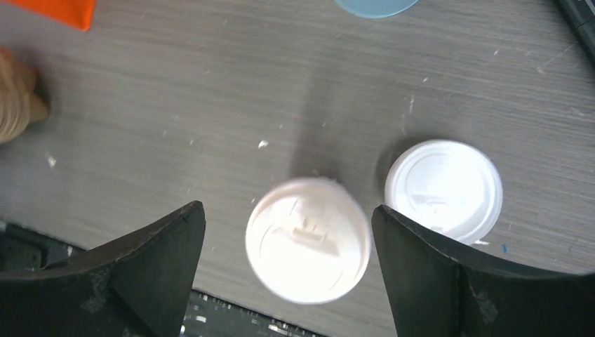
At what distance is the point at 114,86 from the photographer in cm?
34.7

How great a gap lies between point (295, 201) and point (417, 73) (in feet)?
0.591

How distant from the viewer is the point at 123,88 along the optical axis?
0.346m

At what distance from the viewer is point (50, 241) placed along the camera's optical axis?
39.9 cm

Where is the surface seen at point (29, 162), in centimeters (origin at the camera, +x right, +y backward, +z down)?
(-34.1, -38.7, -1.3)

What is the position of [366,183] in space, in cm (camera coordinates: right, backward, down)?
(7.4, -30.8, 1.1)

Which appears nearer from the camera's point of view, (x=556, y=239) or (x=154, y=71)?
(x=556, y=239)

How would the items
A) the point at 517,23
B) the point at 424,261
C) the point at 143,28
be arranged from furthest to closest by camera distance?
the point at 143,28 > the point at 517,23 > the point at 424,261

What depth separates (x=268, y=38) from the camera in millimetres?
306

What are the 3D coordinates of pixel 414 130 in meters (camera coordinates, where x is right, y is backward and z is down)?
(0.116, -0.292, -0.040)

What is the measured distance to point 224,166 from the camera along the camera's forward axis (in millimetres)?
336

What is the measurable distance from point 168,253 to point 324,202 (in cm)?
11.4

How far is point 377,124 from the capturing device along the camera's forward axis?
29.8 centimetres

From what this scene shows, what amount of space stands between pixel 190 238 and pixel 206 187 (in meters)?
0.222

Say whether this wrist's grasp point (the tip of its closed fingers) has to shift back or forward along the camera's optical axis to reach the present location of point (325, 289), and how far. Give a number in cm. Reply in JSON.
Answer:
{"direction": "forward", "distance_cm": 5.8}

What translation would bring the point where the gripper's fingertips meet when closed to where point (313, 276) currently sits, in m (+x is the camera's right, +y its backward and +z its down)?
(0.016, -0.058, 0.054)

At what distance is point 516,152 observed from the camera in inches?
10.92

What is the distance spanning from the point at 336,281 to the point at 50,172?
39.0 centimetres

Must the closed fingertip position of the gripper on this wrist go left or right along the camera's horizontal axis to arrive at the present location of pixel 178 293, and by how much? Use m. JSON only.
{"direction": "left", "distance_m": 0.041}

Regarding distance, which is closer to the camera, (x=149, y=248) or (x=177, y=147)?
(x=149, y=248)

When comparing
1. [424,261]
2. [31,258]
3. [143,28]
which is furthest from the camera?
[31,258]

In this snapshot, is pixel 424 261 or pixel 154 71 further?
pixel 154 71

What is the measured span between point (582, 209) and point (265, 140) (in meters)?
0.305

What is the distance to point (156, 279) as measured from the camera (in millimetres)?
97

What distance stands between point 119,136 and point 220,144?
0.420 ft

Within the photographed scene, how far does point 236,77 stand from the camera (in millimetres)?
318

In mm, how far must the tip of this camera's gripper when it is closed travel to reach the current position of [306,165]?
171
